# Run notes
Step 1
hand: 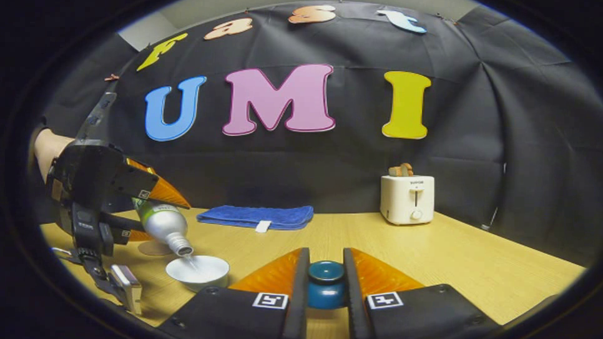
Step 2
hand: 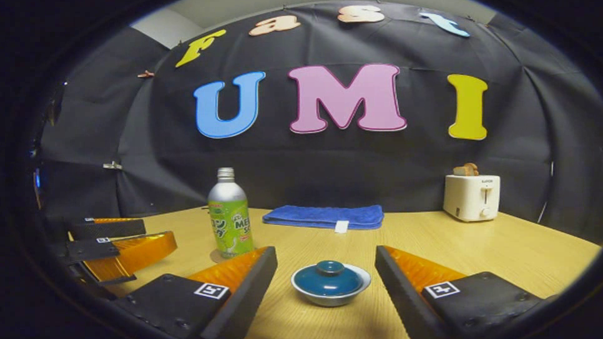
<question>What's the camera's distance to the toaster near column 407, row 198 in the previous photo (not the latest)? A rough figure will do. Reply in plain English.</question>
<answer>0.46 m, roughly.</answer>
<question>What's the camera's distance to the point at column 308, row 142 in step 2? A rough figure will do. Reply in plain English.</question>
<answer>It's about 0.66 m away.</answer>
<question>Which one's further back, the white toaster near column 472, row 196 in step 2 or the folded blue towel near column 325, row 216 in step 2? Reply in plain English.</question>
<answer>The farther one is the folded blue towel.</answer>
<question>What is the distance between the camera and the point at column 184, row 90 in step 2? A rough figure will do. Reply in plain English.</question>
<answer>That's 0.69 m.</answer>
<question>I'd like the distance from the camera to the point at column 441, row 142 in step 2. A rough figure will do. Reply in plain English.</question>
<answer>Maybe 0.54 m.</answer>
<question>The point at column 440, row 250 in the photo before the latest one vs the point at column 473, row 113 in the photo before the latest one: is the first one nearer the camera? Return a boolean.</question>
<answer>true</answer>
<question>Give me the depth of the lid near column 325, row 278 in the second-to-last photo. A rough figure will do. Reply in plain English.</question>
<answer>It's 0.11 m away.</answer>
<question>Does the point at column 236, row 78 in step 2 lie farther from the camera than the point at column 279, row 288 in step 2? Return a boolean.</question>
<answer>true</answer>
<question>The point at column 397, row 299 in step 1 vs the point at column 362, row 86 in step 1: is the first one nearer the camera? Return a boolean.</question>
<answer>true</answer>
